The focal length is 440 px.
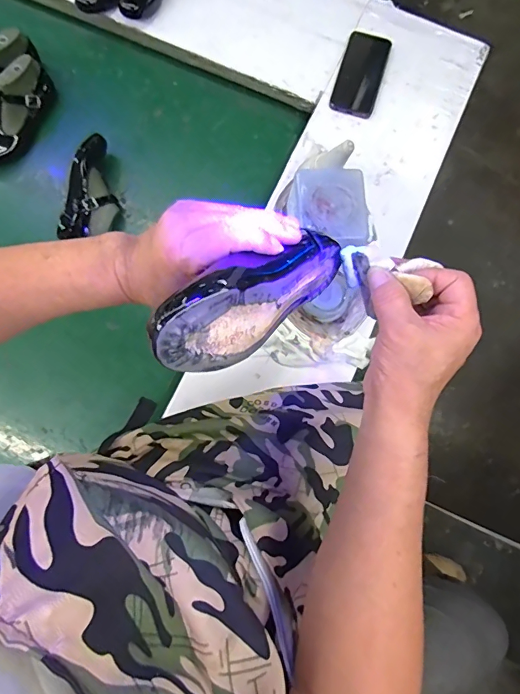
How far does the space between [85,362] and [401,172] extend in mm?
641

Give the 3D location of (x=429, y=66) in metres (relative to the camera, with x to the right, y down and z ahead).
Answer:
(0.311, -0.515, 0.801)

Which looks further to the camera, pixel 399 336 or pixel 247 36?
pixel 247 36

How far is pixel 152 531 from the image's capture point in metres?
0.32

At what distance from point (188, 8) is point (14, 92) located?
0.36 meters

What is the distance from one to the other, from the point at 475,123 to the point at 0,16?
5.258ft

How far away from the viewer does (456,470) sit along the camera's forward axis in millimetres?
1382

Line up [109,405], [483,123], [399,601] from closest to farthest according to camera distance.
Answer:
[399,601] → [109,405] → [483,123]

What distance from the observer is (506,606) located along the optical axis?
104.1 centimetres

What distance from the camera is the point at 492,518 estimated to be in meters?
1.41

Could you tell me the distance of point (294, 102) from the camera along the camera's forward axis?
806mm

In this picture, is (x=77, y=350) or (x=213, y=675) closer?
(x=213, y=675)

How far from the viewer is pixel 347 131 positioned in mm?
769

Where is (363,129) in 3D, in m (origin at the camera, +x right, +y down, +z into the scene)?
(0.183, -0.386, 0.774)

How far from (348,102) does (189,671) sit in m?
0.84

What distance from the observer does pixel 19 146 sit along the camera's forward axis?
81.1 cm

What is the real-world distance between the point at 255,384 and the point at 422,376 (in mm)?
398

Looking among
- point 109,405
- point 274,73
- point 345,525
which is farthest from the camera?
point 274,73

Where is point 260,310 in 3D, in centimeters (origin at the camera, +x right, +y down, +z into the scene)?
(0.0, -2.6, 31.1)

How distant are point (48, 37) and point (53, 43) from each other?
14mm

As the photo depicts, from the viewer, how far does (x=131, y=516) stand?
317 mm

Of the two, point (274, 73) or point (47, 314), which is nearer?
point (47, 314)

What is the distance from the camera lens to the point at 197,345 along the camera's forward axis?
287 millimetres
